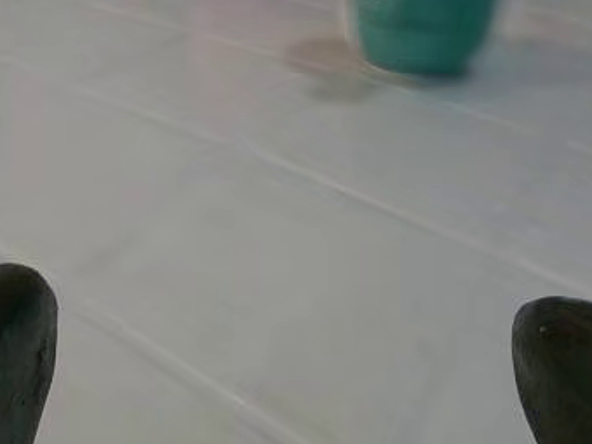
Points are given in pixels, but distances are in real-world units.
Question: Checking: how far is the point at 389,206 from the point at 326,164? Use a full sentence.
Answer: The straight-line distance between the point at 389,206 and the point at 326,164 is 37 mm.

Question: Checking: how far is the point at 187,441 from the point at 565,343? Use a full sentence.
Answer: The straight-line distance between the point at 187,441 and the point at 565,343 is 97 mm.

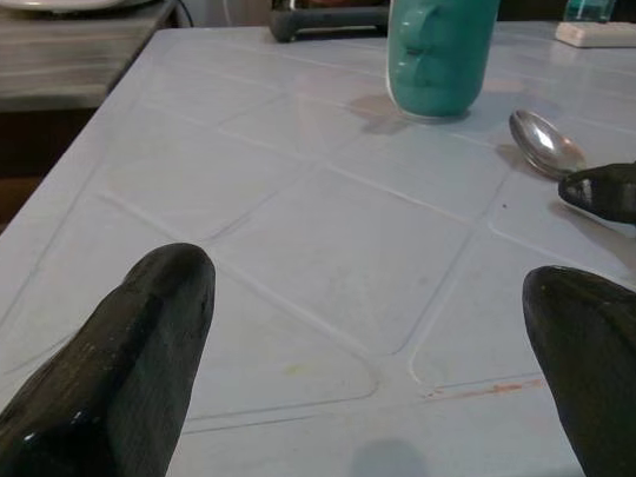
Question: Checking: how far is the point at 404,85 from the point at 101,86? Use a full sentence.
Answer: The straight-line distance between the point at 404,85 and the point at 101,86 is 284 mm.

Question: Checking: how far is the point at 72,178 from the point at 556,259? Use a full sentence.
Answer: The straight-line distance between the point at 72,178 and the point at 556,259 is 271 mm.

